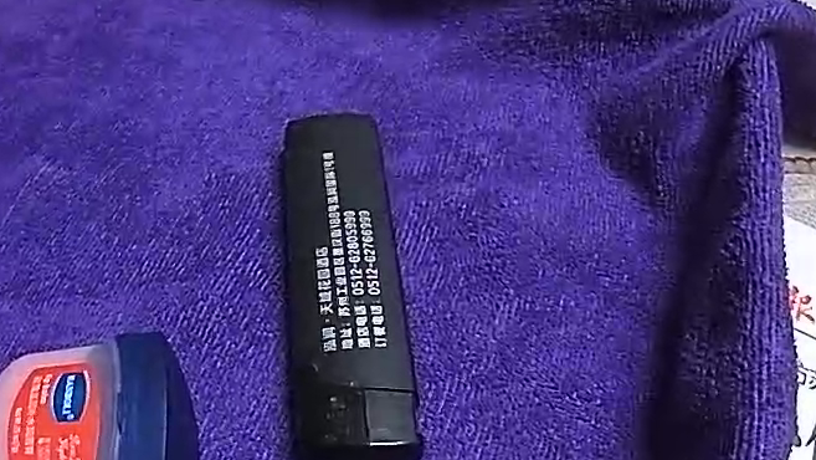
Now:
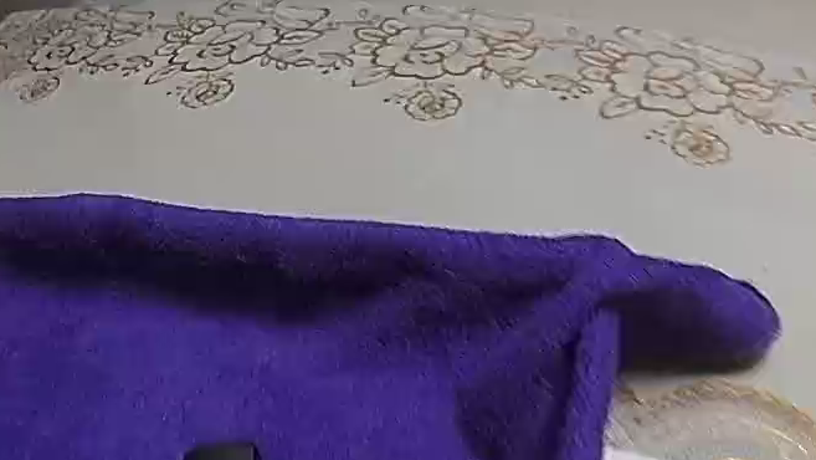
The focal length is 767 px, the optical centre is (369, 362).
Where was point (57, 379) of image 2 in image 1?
[111, 59]
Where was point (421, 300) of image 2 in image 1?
[561, 8]
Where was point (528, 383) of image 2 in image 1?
[681, 100]
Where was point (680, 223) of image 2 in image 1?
hidden
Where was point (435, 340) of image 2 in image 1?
[569, 52]
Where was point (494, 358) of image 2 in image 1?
[638, 76]
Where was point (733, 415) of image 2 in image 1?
out of view
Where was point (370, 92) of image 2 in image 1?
out of view
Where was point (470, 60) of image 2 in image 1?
out of view
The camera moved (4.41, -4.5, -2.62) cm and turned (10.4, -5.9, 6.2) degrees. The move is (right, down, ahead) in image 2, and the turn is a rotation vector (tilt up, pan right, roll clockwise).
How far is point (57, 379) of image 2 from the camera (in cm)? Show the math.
Match in image 1: (111, 59)
Lens distortion: too large to triangulate
Estimated depth ≈ 23.3 cm
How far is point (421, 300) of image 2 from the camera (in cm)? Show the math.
Match in image 1: (561, 8)
Lens distortion: too large to triangulate
Estimated depth ≈ 20.7 cm
